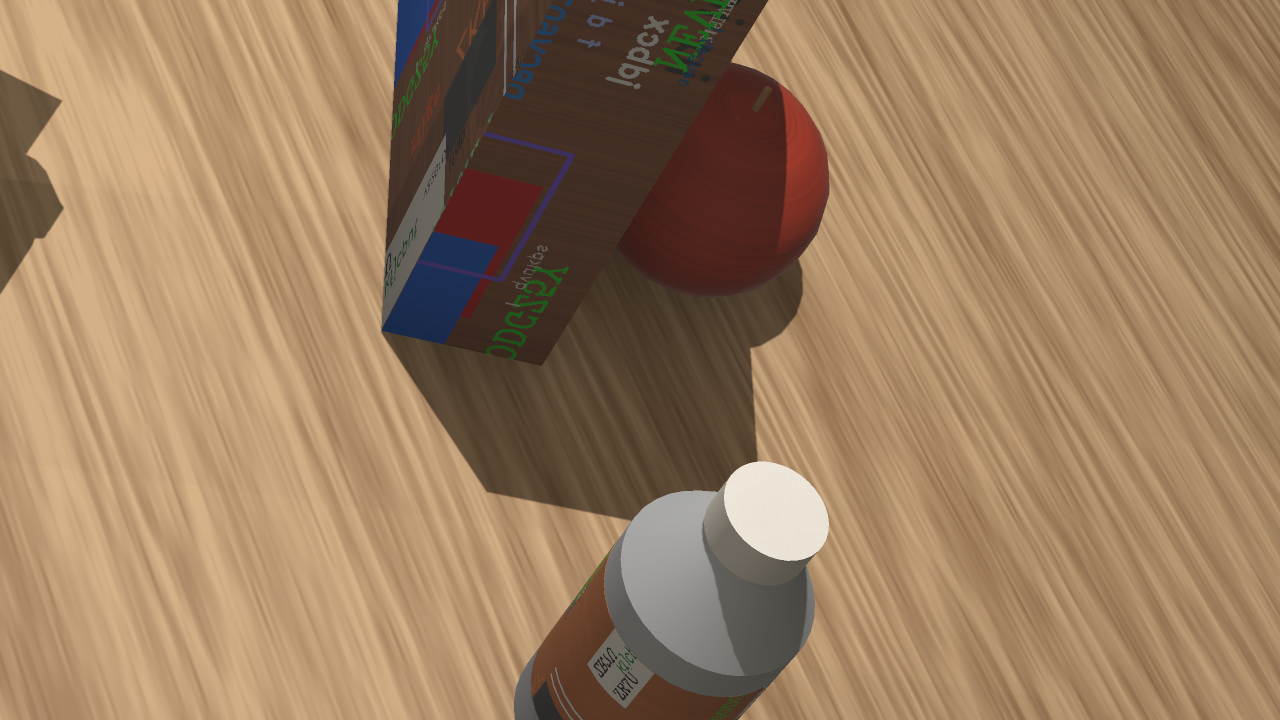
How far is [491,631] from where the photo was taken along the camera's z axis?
0.711 m

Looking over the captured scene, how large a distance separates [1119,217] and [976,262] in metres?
0.081

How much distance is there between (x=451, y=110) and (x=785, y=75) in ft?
0.691

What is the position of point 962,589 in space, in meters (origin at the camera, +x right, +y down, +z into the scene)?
(0.107, 0.076, 0.792)

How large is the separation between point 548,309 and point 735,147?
81 millimetres

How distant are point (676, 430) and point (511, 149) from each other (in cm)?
13.5

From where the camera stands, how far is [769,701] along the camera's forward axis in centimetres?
73.5

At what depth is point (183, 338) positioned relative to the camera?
0.729 meters

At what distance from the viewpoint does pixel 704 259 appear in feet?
2.540

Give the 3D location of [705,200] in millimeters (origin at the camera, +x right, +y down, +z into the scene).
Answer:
(21, -51, 764)

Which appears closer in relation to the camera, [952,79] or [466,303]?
[466,303]

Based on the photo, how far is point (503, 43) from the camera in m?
0.685

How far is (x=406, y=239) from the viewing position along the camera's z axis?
2.468 ft

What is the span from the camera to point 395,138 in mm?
801

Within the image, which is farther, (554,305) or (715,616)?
(554,305)

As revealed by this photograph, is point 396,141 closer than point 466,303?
No

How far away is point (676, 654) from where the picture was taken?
626mm

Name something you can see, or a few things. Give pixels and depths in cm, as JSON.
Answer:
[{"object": "bottle", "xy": [687, 607], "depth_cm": 62.3}]
